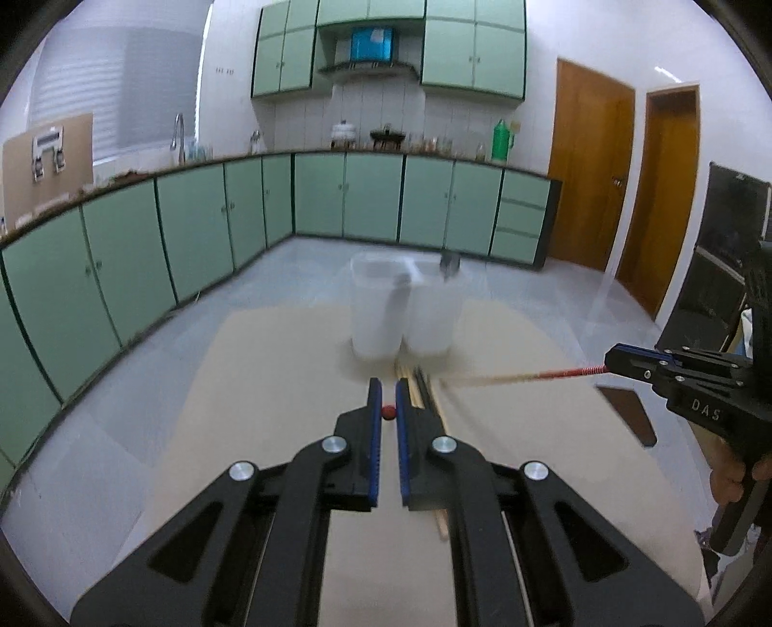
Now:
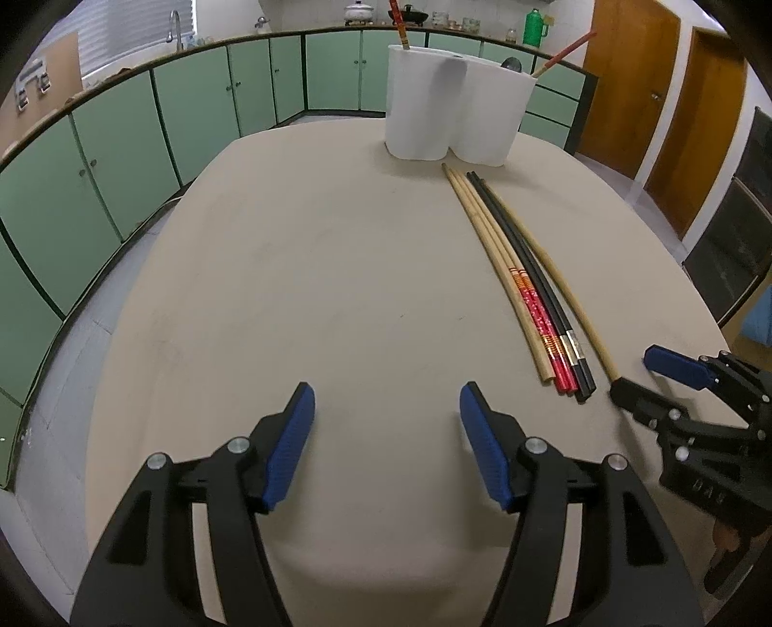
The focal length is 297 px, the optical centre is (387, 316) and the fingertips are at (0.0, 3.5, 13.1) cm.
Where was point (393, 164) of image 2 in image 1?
[354, 366]
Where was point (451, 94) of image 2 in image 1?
[400, 311]
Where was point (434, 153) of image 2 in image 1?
[389, 349]
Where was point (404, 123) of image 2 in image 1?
[366, 332]
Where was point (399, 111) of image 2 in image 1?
[363, 323]
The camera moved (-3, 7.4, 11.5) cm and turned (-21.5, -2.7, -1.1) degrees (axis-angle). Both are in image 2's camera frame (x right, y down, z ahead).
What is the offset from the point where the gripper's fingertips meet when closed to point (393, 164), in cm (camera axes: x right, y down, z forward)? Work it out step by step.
Same point in image 1: (354, 366)
Lens distortion: too large to triangulate
Depth by eye ≈ 27.6 cm
Right of the camera ≈ 0.6 cm
Down from the camera ≈ -15.6 cm
Offset = (right, down, depth) - fingertips = (0.6, -15.6, 27.6) - (0.0, 3.5, 13.1) = (0.6, -19.1, 14.5) cm
Between the fingers? no
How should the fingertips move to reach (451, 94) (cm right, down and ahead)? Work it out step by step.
Same point in image 1: (400, 311)
Lens distortion: too large to triangulate
Depth by eye ≈ 22.1 cm
Right of the camera ≈ 6.2 cm
Down from the camera ≈ -21.2 cm
Offset = (right, down, depth) - fingertips = (6.2, -21.2, 22.1) - (0.0, 3.5, 13.1) = (6.2, -24.7, 9.0) cm
Between the fingers? no
